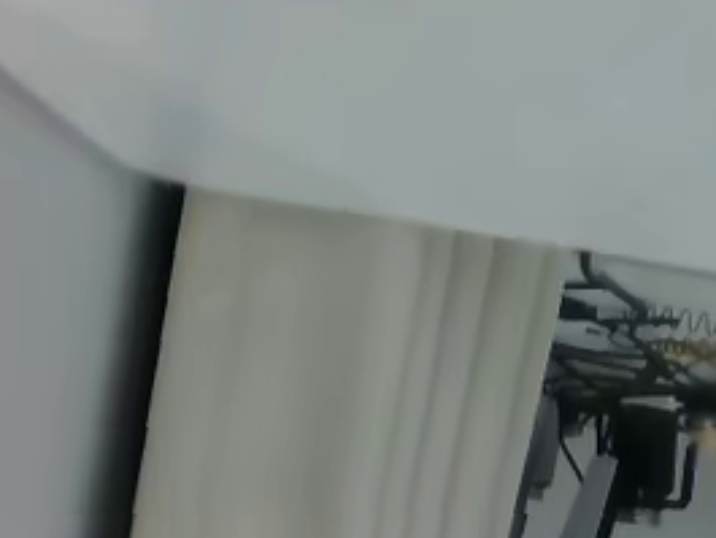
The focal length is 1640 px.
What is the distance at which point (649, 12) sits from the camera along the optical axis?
1.292 ft

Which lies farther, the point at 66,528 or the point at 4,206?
the point at 66,528

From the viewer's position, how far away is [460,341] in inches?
31.63

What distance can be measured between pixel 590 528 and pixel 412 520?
1.286 metres

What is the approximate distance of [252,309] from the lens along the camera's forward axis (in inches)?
30.15

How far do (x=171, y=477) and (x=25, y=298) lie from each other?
148mm

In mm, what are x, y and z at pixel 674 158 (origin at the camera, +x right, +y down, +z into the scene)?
(102, -36, 526)

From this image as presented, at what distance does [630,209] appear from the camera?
61.1 cm

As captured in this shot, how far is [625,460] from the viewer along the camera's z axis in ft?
7.906

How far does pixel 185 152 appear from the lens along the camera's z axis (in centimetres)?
66.7

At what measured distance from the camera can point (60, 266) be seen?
2.252 feet

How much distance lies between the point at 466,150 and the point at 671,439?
6.239 feet

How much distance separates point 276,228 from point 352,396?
8.6 cm

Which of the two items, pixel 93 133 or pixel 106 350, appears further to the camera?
pixel 106 350

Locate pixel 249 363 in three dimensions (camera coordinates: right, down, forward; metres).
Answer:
(-0.050, 0.044, 0.765)

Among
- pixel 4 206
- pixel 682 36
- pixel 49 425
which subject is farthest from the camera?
pixel 49 425

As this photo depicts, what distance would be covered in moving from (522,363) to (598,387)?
1328mm

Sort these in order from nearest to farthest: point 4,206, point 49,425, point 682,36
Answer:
1. point 682,36
2. point 4,206
3. point 49,425

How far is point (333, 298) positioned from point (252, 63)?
0.264m

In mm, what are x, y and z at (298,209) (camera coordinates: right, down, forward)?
(-27, -27, 763)

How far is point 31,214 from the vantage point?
64.7cm

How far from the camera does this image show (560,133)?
523 mm

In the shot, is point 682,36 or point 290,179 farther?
point 290,179
